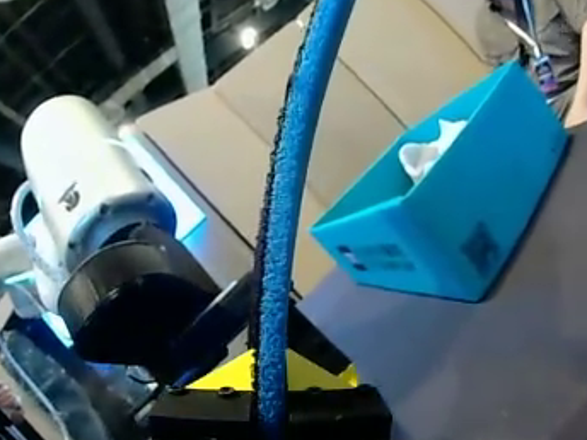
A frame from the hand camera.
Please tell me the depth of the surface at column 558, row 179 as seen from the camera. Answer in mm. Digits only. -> 362
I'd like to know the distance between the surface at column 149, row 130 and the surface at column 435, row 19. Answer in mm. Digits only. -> 2138
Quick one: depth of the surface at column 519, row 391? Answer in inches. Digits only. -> 8.0
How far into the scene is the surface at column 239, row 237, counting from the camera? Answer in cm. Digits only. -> 189.6
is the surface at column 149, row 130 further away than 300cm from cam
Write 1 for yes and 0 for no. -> 0
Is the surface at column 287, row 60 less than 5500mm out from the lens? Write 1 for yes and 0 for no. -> 1
